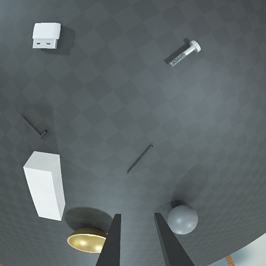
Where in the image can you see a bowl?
(88, 240)

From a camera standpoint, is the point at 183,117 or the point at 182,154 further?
the point at 182,154

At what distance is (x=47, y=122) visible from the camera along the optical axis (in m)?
0.190

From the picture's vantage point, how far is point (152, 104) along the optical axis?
19.3 centimetres

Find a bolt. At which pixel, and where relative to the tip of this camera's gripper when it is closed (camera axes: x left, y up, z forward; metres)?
(184, 53), offset (-0.053, 0.147, 0.048)

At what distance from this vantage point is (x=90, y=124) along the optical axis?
19.8cm

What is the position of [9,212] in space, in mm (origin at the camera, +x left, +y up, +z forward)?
(279, -183, 272)

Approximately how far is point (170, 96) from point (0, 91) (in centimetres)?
22.0

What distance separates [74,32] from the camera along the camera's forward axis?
147mm

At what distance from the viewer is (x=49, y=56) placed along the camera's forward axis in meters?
0.155

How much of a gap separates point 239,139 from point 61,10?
0.304 m

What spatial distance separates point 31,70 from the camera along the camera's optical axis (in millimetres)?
159

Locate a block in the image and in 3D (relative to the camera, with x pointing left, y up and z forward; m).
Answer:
[46, 184], at (0.113, -0.067, 0.188)

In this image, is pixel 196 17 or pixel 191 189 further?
pixel 191 189

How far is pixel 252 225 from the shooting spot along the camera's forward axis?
0.419m

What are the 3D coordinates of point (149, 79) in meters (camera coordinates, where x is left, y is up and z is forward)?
(-0.019, 0.060, 0.180)

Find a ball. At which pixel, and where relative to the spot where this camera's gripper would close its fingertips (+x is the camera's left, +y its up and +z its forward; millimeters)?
[182,219], offset (-80, -83, 131)

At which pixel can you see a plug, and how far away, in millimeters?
(46, 35), 133 millimeters

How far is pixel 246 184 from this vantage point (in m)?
0.291

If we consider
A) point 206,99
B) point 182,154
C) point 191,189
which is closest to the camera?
point 206,99

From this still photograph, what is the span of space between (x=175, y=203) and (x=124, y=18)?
301 mm

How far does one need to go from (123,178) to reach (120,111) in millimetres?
105

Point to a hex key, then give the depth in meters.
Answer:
[33,128], 0.189 meters
